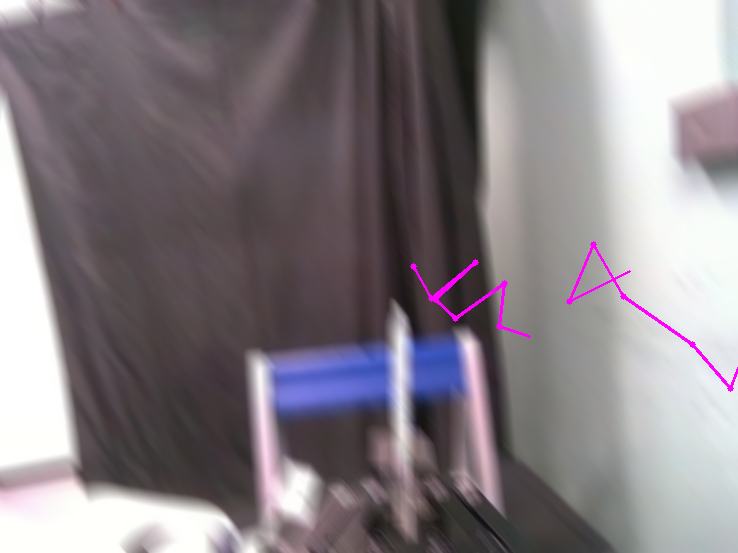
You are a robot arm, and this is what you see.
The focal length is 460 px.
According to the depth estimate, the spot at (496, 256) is 4.6 feet from the camera.
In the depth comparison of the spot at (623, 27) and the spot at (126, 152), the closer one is the spot at (623, 27).
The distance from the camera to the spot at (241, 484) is 4.5 feet.
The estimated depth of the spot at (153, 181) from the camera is 4.3 feet.
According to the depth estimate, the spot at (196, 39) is 4.1 feet from the camera.
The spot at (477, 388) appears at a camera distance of 2.0 feet.
